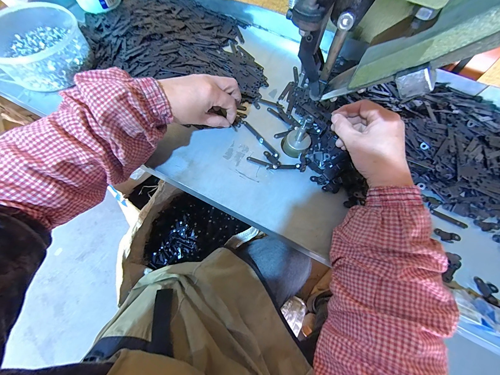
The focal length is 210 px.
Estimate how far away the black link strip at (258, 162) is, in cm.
34.8
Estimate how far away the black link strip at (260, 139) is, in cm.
36.3
